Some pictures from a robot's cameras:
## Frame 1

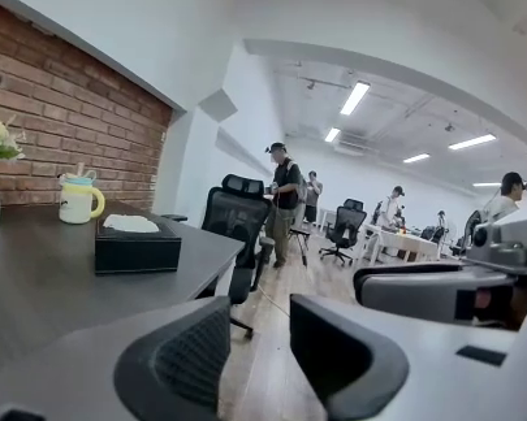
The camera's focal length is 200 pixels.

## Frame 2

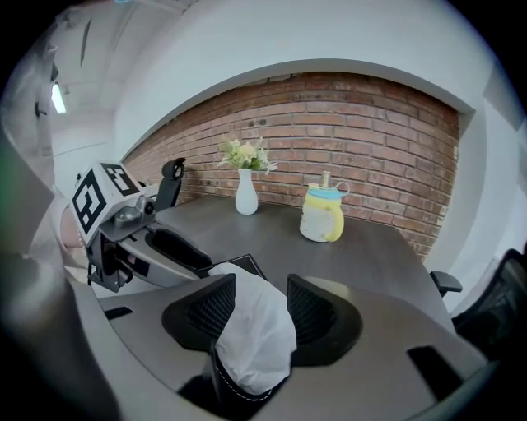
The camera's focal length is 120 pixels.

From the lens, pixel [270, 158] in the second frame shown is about 2.1 feet away.
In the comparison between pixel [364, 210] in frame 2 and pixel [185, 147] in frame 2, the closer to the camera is pixel [364, 210] in frame 2.
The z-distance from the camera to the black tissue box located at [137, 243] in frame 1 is 1.3 feet.
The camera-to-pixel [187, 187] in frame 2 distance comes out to 3.4 feet.
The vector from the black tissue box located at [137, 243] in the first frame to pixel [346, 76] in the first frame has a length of 12.2 feet.
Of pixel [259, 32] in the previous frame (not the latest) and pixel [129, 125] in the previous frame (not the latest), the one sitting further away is pixel [259, 32] in the previous frame (not the latest).
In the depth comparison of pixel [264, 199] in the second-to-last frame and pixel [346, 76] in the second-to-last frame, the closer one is pixel [264, 199] in the second-to-last frame.
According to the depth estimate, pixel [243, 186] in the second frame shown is 1.8 feet from the camera.
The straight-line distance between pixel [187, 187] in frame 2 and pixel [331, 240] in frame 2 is 3.8 feet.
